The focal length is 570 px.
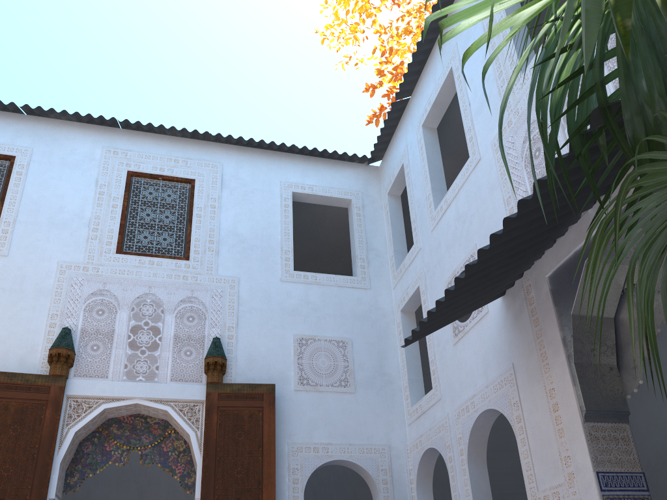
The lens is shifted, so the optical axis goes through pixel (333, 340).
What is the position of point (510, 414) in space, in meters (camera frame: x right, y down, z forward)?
(1.08, 0.45, 3.49)

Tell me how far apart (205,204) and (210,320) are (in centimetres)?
129

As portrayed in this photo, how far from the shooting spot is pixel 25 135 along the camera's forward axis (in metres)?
5.47

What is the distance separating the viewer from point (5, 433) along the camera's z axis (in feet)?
13.8

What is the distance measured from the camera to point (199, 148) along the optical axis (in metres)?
5.92

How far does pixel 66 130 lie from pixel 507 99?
16.9 feet

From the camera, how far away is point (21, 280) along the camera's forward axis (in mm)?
4837

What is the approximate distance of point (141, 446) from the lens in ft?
15.6

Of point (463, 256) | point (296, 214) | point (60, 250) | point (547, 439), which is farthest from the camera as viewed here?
point (296, 214)

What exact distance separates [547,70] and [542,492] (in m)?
2.21

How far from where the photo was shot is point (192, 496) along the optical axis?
6.61 meters

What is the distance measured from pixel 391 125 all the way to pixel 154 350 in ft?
11.1

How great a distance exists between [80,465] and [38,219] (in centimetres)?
225

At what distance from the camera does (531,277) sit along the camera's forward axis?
3.34 meters

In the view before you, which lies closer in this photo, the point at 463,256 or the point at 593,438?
the point at 593,438

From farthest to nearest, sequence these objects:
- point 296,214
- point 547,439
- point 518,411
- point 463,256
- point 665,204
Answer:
point 296,214 > point 463,256 > point 518,411 > point 547,439 > point 665,204

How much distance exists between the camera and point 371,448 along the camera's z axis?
195 inches

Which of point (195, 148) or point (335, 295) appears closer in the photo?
point (335, 295)

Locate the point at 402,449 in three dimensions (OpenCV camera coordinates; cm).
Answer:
(61, 97, 503)

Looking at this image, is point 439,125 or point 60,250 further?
point 439,125

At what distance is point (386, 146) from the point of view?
6.31 meters

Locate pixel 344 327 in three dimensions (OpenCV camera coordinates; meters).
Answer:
(0.11, -0.12, 5.42)

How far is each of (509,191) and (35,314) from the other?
12.6ft
